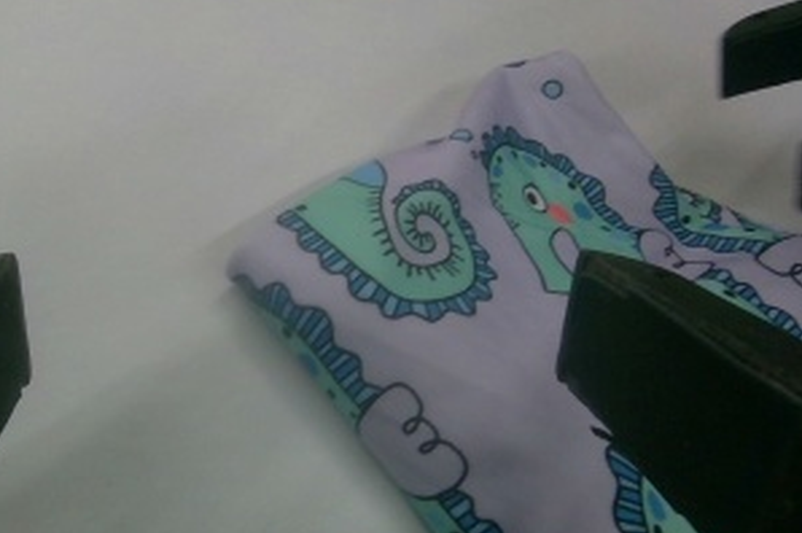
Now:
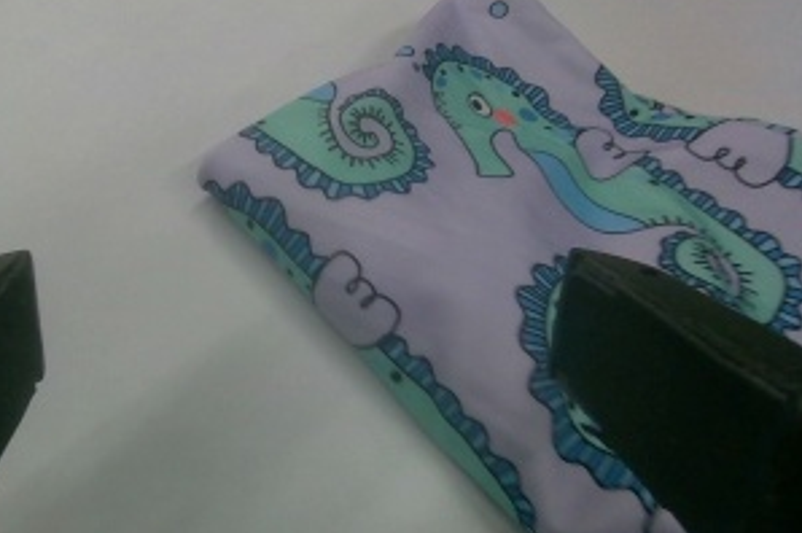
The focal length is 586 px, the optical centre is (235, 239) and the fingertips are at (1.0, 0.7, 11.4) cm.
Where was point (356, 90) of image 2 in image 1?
[411, 180]
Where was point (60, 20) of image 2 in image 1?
[69, 53]
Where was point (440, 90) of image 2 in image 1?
[496, 180]
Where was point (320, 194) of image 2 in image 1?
[375, 310]
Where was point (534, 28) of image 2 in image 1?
[589, 114]
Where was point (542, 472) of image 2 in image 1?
out of view
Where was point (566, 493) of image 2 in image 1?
out of view
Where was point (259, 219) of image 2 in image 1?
[300, 329]
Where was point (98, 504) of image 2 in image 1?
out of view
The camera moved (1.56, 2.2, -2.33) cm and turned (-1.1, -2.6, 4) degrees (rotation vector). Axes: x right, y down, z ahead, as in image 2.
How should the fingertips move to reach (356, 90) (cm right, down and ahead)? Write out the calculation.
Match in image 1: (411, 180)
Lens distortion: small
Without the rotation = (411, 180) rotated by (1.1, 2.6, -4) degrees = (436, 154)
Parallax in x = 436 - 356 = 80 px
Pixels from centre = 436 - 235 = 201 px
Depth = (focal length * move right - pixels from centre * move ahead) / parallax = (586 * 1.56 - 201 * (-2.33)) / 80 = (914.16 - (-468.33)) / 80 = 1382.49 / 80 = 17.3 cm
Right of the camera = (x - centre x) * depth / focal length = (356 - 235) * 17.3 / 586 = 3.6 cm
Down from the camera = (y - centre y) * depth / focal length = (90 - 239) * 17.3 / 586 = -4.4 cm
From the fingertips = (right, down, depth) - fingertips = (3.6, -4.4, 17.3) - (1.0, 0.7, 11.4) = (2.6, -5.1, 5.9) cm
Between the fingers? no
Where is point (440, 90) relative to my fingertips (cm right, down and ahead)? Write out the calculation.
Match in image 1: (496, 180)
Lens distortion: small
Without the rotation = (496, 180) rotated by (1.1, 2.6, -4) degrees = (524, 148)
Parallax in x = 524 - 440 = 84 px
Pixels from centre = 524 - 235 = 289 px
Depth = (focal length * move right - pixels from centre * move ahead) / parallax = (586 * 1.56 - 289 * (-2.33)) / 84 = (914.16 - (-673.37)) / 84 = 1587.53 / 84 = 18.9 cm
Right of the camera = (x - centre x) * depth / focal length = (440 - 235) * 18.9 / 586 = 6.6 cm
Down from the camera = (y - centre y) * depth / focal length = (90 - 239) * 18.9 / 586 = -4.8 cm
From the fingertips = (right, down, depth) - fingertips = (6.6, -4.8, 18.9) - (1.0, 0.7, 11.4) = (5.6, -5.5, 7.5) cm
Between the fingers? no
